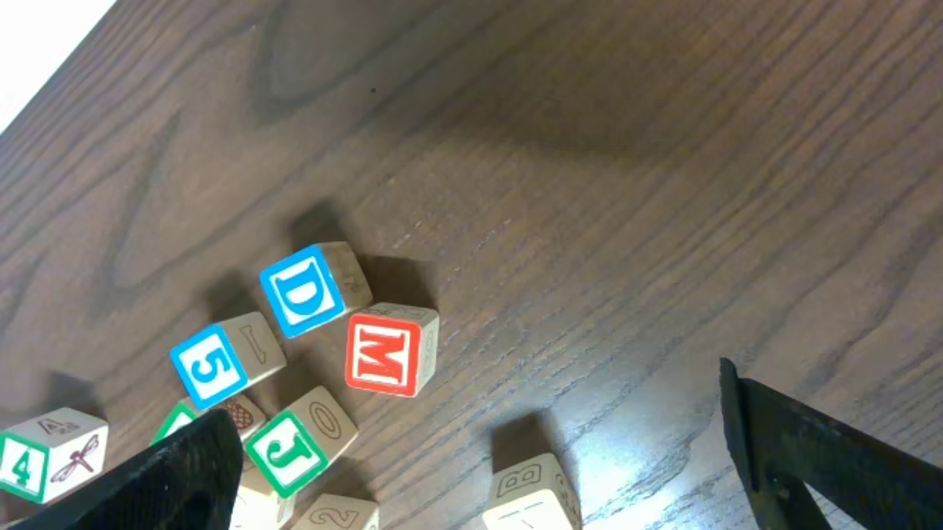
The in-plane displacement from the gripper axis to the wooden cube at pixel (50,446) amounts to 20 cm left and 10 cm down.
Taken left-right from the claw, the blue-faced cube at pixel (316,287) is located 6 cm left.
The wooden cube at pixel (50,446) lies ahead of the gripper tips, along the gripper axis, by 10 cm.
